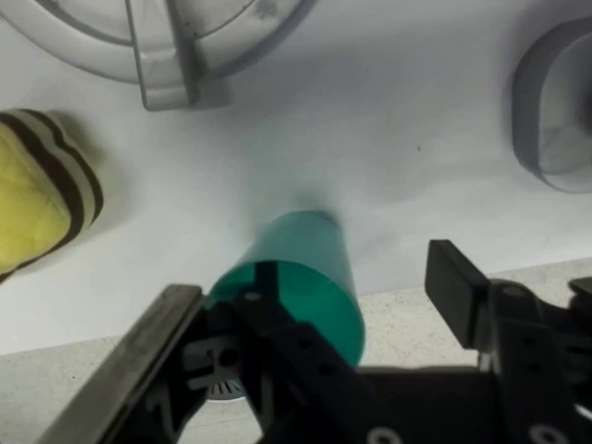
**Question:** Is the spot at (428, 423) farther from the camera than the teal cup at (308, 240), or is it the other way around?
**Answer:** teal cup at (308, 240)

**Question:** In this image, is the spot at (83, 212) over 7 cm away from the camera? Reply YES or NO.
**Answer:** YES

**Question:** The spot at (392, 105) vs the spot at (38, 190): how much deeper into the scene is the first (centimeters)? Number only.
**Answer:** 2.7

**Question:** Which is further into the scene, the spot at (333, 383) or the spot at (443, 90)?
**Answer:** spot at (443, 90)

**Question:** Is the spot at (277, 228) less than 30 cm out from the lens? Reply YES or NO.
**Answer:** YES

**Question:** Kindly provide the distance between the spot at (38, 190) and the teal cup at (308, 240). Report lengths in centimeters. Number only.
**Answer:** 9.2

